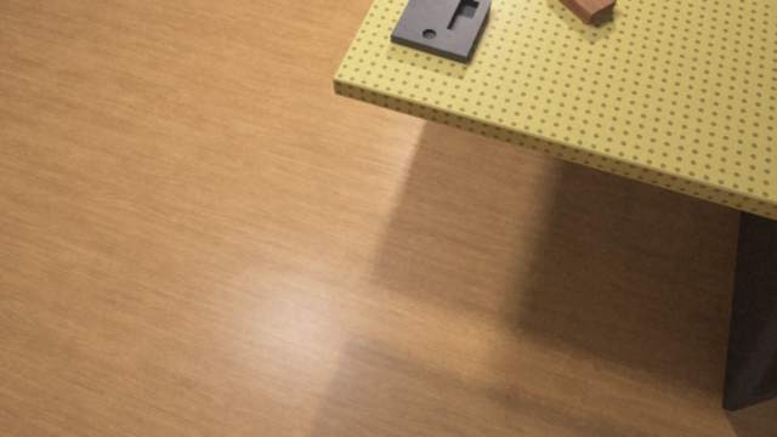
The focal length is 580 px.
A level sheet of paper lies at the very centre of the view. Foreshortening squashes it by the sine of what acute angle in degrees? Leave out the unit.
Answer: 62
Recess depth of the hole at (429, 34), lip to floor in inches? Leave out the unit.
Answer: 0.2
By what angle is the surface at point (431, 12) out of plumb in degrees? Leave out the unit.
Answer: 90
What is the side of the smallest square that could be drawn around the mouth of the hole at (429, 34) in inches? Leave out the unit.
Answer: 0.7
